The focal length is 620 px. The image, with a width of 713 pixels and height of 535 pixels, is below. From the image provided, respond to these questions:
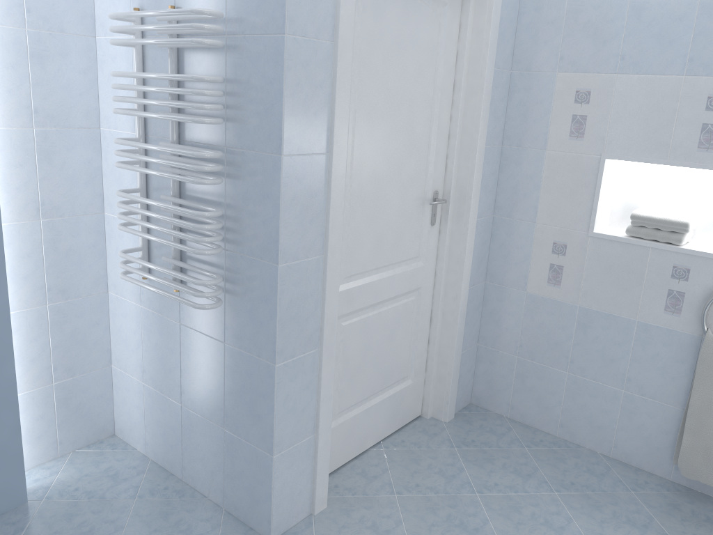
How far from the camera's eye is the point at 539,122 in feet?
9.06

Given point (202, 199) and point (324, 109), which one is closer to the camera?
point (324, 109)

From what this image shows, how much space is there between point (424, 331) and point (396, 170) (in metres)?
0.84

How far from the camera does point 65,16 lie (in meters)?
2.20

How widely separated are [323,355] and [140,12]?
124cm

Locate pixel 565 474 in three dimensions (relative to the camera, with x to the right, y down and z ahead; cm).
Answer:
(90, 89, 266)

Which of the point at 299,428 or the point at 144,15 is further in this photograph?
the point at 299,428

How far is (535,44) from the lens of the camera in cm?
271

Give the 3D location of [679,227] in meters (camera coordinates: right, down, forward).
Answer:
(1.30, -0.16, 2.49)

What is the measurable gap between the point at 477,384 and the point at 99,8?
2.40 metres

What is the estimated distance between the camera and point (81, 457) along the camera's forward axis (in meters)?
2.57

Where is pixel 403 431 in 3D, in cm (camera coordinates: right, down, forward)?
(22, 78, 293)

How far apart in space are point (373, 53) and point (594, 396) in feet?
5.91

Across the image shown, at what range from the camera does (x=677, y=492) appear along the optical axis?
102 inches

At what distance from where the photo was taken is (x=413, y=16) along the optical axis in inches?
92.2

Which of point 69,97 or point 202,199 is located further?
point 69,97

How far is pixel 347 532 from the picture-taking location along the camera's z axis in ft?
7.30

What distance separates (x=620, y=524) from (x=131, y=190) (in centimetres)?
221

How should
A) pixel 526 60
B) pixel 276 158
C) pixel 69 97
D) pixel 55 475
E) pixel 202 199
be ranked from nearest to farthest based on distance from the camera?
pixel 276 158
pixel 202 199
pixel 69 97
pixel 55 475
pixel 526 60

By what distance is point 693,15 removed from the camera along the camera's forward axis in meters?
2.32

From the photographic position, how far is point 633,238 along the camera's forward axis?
260 cm

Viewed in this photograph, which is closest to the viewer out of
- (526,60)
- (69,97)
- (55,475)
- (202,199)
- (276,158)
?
(276,158)

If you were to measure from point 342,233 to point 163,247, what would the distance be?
661 millimetres
